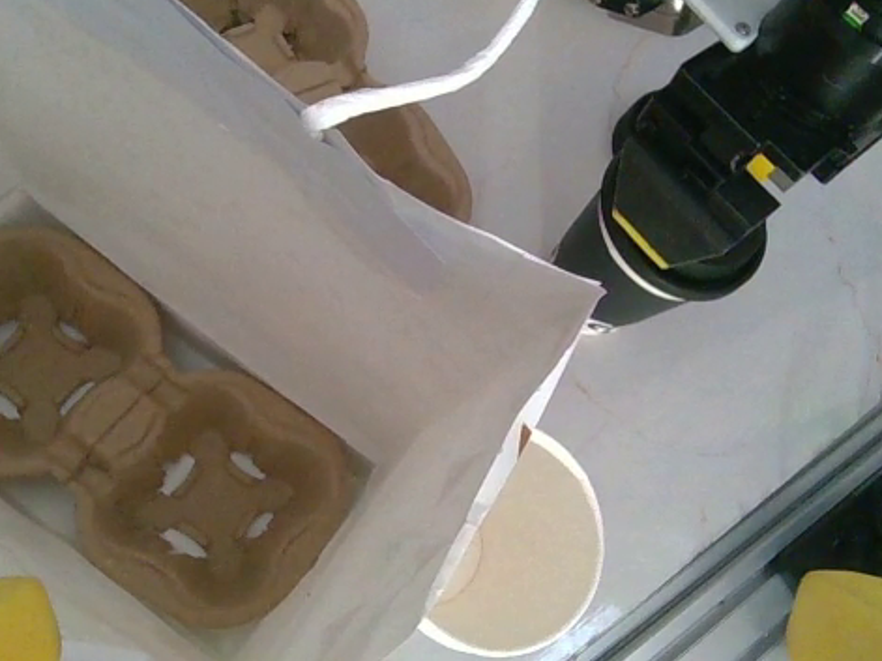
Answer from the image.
<question>If I wanted my jaws lined up with the white bag at pixel column 278, row 264, how far would I slide sideways?</question>
<answer>4.6 centimeters left</answer>
<question>how far ahead of the gripper tips is the white bag at pixel column 278, row 264 along its axis</question>
<answer>about 15.9 centimeters</answer>
